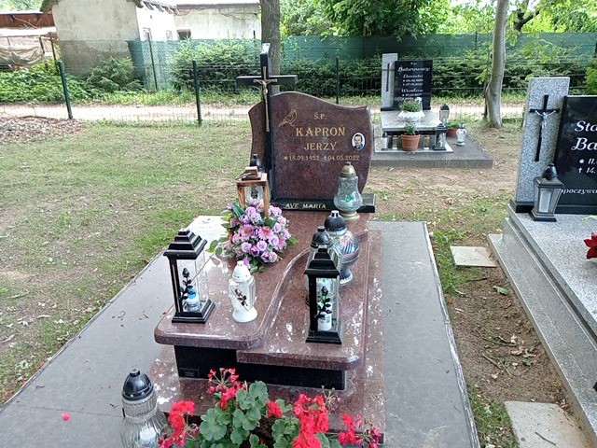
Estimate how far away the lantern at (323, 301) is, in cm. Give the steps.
Opposite edges: (321, 247), (323, 343)
Real size ≈ 38.7 cm
Size in pixels = √((323 − 321)² + (343 − 247)²) = 96 px
Focal length ≈ 480 px
Depth = focal length × real size / size in pixels = 480 × 38.7 / 96 = 193.5 cm
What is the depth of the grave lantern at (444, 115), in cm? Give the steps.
Opposite edges: (446, 103), (442, 123)
Real size ≈ 29.6 cm
Size in pixels = √((446 − 442)² + (123 − 103)²) = 20 px
Depth = focal length × real size / size in pixels = 480 × 29.6 / 20 = 710.4 cm
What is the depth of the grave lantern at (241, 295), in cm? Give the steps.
Opposite edges: (240, 260), (245, 322)
Real size ≈ 26.4 cm
Size in pixels = √((245 − 240)² + (322 − 260)²) = 62 px
Depth = focal length × real size / size in pixels = 480 × 26.4 / 62 = 204.4 cm
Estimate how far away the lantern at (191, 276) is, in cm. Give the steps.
Opposite edges: (183, 229), (194, 323)
Real size ≈ 39.8 cm
Size in pixels = √((194 − 183)² + (323 − 229)²) = 95 px
Depth = focal length × real size / size in pixels = 480 × 39.8 / 95 = 201.1 cm
